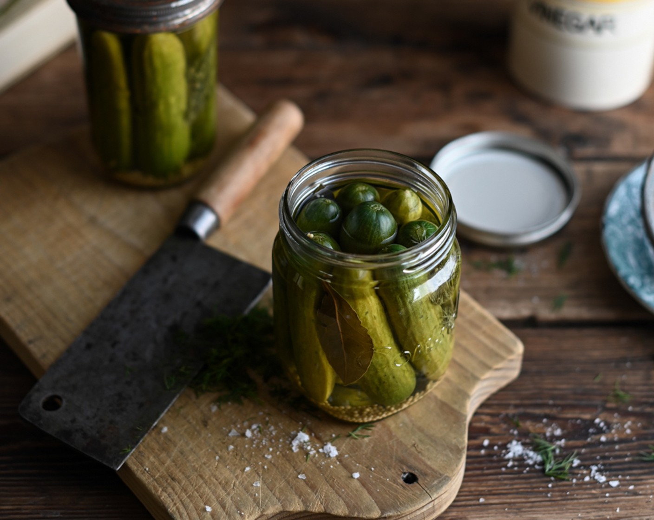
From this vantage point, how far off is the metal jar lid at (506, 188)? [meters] 0.698 meters
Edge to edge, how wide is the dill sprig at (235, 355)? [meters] 0.049 meters
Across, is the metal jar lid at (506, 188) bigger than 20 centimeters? no
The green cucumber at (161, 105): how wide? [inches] 1.2 inches
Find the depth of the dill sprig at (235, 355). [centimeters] 57.3 centimeters
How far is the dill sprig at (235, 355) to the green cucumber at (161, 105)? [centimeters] 15.2 centimeters
